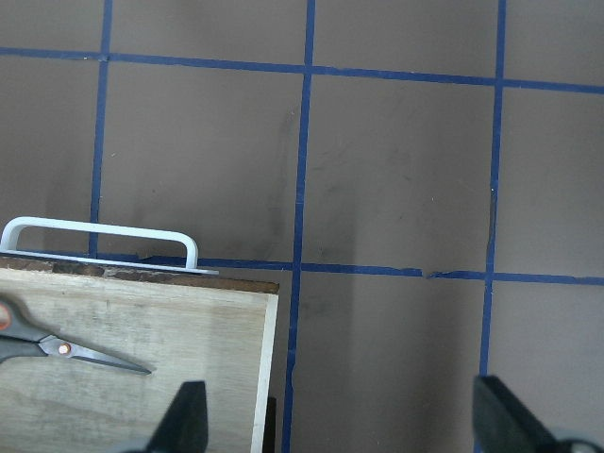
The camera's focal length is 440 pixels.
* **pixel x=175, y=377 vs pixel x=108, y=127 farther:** pixel x=108, y=127
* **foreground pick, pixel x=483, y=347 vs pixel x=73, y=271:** pixel x=73, y=271
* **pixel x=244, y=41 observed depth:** 52.9cm
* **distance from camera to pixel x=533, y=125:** 54.4cm
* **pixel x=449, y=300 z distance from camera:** 53.9cm
